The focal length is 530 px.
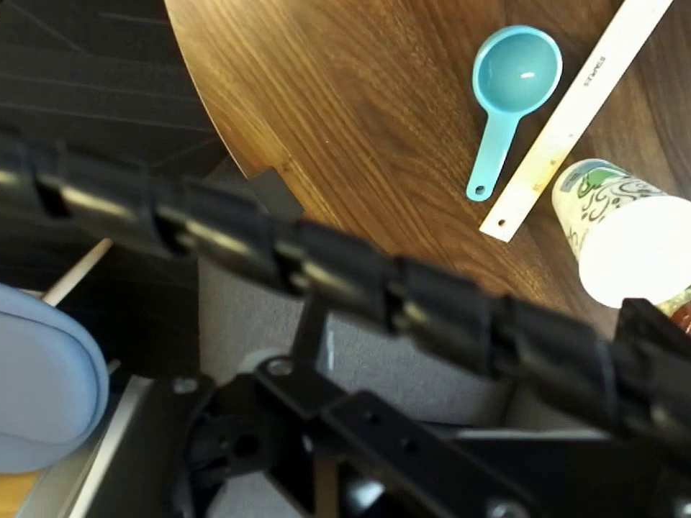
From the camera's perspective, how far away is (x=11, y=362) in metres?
1.354

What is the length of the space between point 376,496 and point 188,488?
30 mm

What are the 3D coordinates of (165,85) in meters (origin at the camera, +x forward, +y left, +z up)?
(1.332, 0.442, 0.428)

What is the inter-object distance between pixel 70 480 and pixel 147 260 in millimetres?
664

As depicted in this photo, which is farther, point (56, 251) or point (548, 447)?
point (56, 251)

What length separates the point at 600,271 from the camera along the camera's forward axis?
35.4 centimetres

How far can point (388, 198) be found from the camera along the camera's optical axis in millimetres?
461

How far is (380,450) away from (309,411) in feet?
0.061

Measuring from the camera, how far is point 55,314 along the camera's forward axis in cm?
132.7

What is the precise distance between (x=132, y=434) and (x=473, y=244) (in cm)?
42.1

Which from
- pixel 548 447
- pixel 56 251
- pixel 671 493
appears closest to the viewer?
pixel 671 493

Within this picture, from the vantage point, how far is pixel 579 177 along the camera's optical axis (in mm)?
416

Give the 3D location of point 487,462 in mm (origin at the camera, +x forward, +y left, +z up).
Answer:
(86, -24, -34)

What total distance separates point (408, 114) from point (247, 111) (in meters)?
0.129

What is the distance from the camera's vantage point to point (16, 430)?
1475 millimetres

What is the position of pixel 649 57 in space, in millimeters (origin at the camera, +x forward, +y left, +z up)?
(395, -234, 155)

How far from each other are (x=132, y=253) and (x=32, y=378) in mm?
420

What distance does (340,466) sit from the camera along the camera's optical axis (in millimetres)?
95

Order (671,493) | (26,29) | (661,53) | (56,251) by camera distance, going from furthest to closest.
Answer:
1. (56,251)
2. (26,29)
3. (661,53)
4. (671,493)

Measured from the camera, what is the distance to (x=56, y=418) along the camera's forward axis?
1449 mm

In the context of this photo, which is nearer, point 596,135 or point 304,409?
point 304,409

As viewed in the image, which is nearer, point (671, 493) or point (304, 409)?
point (671, 493)

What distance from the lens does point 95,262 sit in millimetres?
1568
